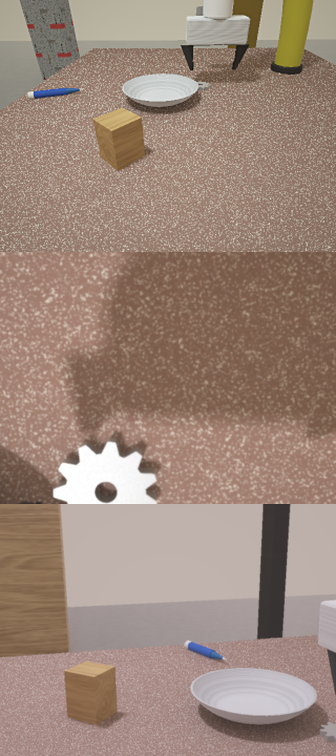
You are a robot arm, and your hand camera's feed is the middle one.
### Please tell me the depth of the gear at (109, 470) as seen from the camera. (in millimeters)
158 mm

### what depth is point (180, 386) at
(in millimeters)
162 mm

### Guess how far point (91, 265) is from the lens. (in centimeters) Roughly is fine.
15 cm

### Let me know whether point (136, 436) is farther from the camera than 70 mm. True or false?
true

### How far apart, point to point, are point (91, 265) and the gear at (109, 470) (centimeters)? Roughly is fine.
10 cm

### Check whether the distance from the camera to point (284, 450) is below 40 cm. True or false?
true

